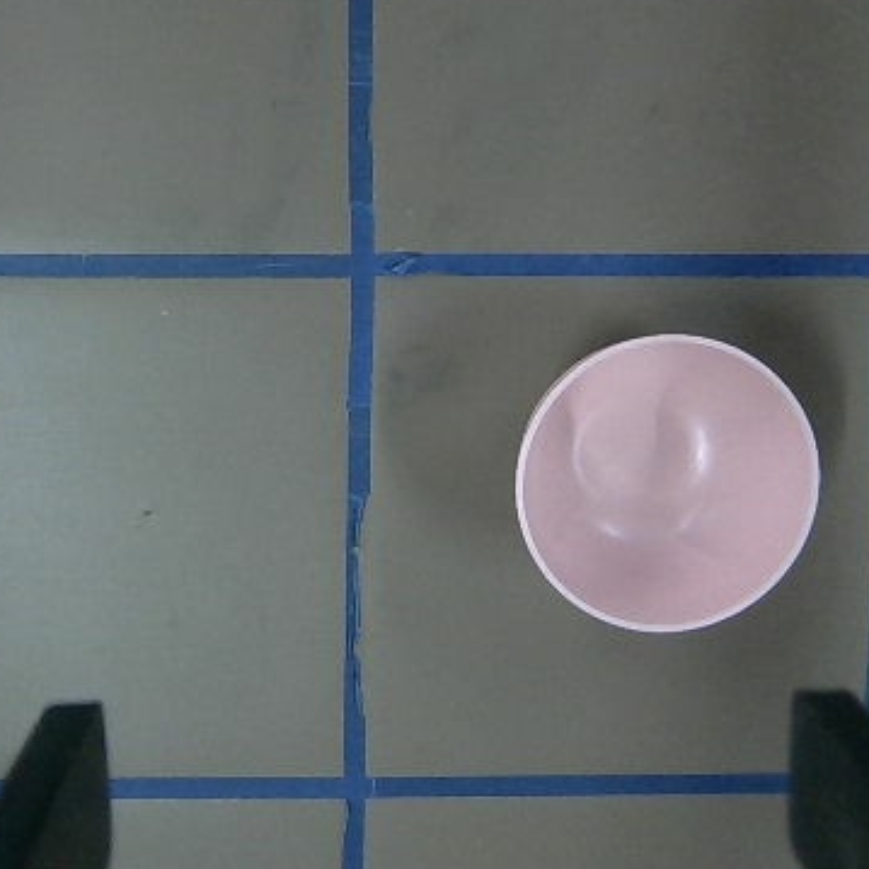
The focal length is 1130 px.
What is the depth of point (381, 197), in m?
0.479
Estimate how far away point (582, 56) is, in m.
0.473
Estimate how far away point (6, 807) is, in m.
0.119
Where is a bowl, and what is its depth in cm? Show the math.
Pixel: (669, 473)
Edge pixels: (516, 482), (819, 482)
Size in the image = 819 - 516 = 303 px
Physical size: about 12.2 cm
Distance from the camera = focal length * physical size / size in the image = 1130 * 12.2 / 303 = 45.5 cm
